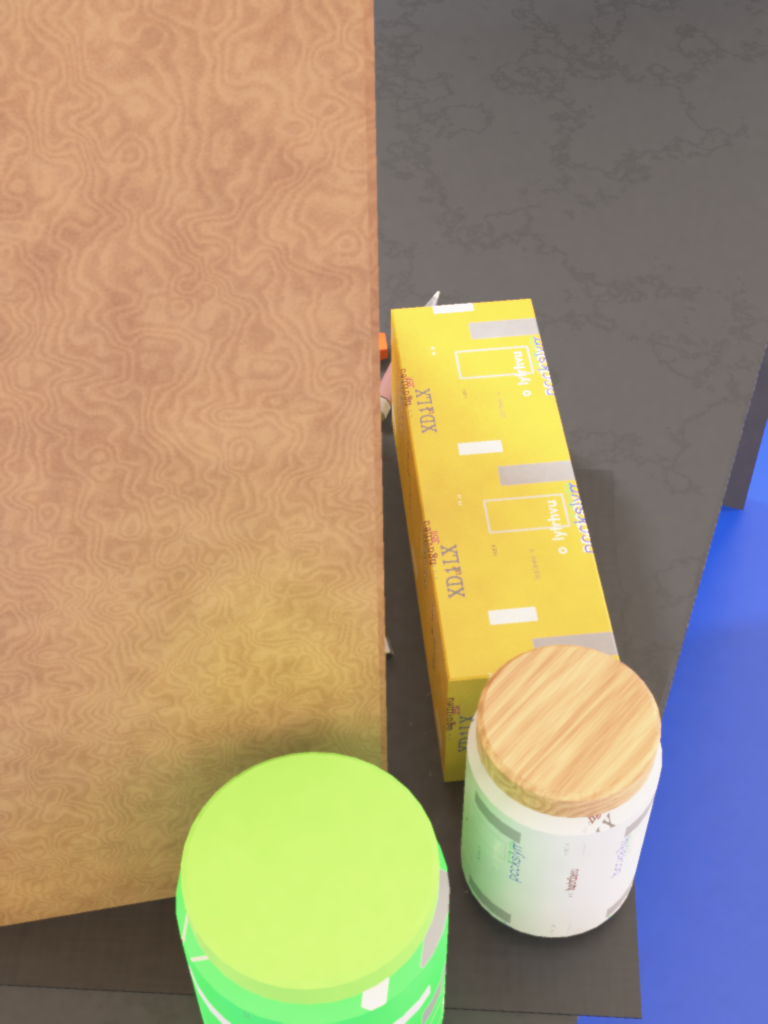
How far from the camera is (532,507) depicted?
598mm

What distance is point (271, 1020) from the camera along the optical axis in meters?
0.45

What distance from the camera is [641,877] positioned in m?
1.38

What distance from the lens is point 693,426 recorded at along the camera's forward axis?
2.389 ft

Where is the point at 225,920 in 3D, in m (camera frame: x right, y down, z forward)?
(-0.047, 0.122, 0.446)

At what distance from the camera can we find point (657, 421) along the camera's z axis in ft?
2.40

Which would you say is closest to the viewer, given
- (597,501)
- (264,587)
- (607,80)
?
(264,587)

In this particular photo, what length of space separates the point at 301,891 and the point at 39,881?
137 mm

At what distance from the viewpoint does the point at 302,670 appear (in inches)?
18.58

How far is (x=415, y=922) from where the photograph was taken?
0.45 metres

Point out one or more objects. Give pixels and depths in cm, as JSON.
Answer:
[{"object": "jar", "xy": [558, 789], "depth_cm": 48.1}]

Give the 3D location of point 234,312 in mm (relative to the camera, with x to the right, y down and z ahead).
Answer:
(-35, -47, 355)

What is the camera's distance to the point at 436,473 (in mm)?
610

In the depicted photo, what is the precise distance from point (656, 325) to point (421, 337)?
0.17m

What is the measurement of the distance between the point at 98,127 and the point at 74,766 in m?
0.25

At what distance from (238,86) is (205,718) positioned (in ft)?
0.77

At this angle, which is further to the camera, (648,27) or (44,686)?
(648,27)

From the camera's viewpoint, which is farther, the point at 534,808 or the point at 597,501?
the point at 597,501
